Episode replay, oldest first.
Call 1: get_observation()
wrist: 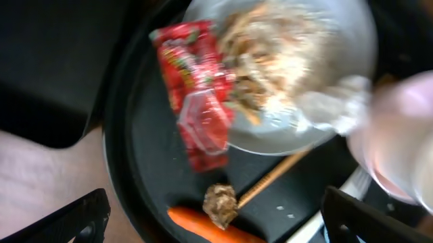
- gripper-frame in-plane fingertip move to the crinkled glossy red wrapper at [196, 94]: Left: 1.6 centimetres / up: 1.4 centimetres
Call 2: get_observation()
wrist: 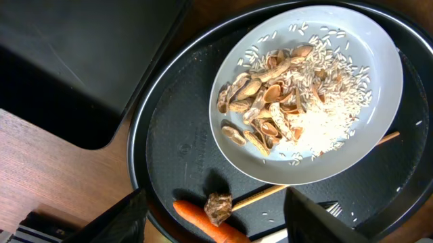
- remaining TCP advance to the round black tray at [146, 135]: 14.4 centimetres
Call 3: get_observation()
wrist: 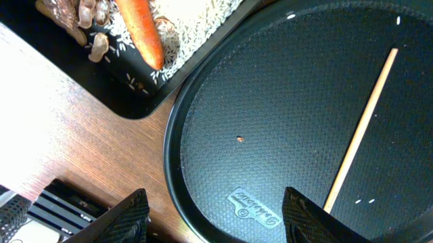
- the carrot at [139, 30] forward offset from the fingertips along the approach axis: 12.8 centimetres
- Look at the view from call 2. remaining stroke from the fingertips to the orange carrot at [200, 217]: 12.4 centimetres
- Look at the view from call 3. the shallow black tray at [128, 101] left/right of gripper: Left
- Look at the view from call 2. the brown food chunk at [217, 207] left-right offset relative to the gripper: Right: 0.2 centimetres
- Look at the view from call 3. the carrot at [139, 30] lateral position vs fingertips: Left: 6.5 centimetres
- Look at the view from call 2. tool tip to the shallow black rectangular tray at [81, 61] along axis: 15.0 centimetres
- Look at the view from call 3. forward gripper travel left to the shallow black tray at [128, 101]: 13.5 centimetres
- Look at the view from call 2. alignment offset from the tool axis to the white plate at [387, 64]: Right: 16.1 centimetres / up: 3.1 centimetres
